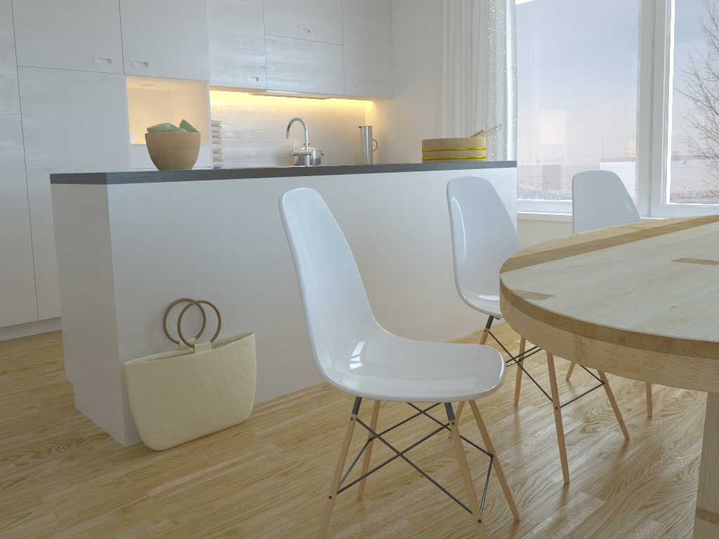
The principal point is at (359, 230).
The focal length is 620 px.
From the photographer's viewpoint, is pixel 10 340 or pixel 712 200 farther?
pixel 712 200

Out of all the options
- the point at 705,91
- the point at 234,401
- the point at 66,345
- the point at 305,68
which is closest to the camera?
the point at 234,401

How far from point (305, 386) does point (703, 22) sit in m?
3.31

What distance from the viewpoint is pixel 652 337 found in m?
0.81

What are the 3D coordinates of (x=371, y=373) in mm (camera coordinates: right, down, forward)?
(30, 345, 1503)

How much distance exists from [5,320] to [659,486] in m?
3.34

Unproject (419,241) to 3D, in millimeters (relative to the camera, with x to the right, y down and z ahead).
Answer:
(302, 54, 3126)

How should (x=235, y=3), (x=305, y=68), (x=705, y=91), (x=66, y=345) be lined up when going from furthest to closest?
(x=305, y=68) → (x=235, y=3) → (x=705, y=91) → (x=66, y=345)

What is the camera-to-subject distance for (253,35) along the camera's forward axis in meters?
4.70

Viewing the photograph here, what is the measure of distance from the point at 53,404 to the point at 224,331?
2.74 feet

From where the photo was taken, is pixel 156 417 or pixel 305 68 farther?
pixel 305 68

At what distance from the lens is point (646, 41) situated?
411cm

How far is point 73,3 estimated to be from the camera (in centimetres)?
364

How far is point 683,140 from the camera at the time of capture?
13.2 ft

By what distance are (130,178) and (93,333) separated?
0.61 m

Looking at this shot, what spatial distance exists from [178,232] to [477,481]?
1.31 m

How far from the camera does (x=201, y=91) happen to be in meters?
4.33

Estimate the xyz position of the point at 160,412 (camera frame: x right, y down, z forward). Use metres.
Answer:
(-0.67, 0.61, 2.09)

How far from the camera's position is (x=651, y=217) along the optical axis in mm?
4138

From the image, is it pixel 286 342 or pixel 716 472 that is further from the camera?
pixel 286 342

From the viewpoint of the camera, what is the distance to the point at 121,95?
12.7 feet

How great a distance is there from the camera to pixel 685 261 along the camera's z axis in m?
1.35

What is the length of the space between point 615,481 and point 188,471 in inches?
51.4
